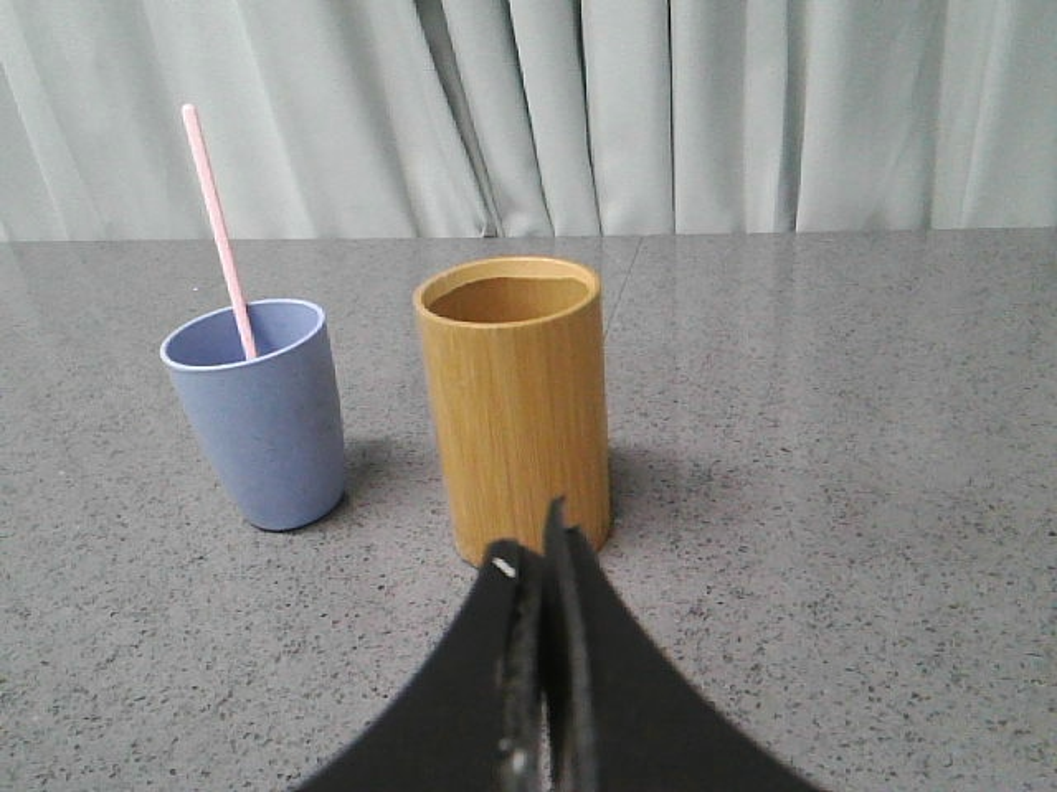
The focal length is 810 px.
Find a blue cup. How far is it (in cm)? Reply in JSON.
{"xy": [266, 413], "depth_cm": 38.7}
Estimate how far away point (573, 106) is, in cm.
74.9
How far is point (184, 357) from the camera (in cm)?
40.8
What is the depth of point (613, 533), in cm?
40.2
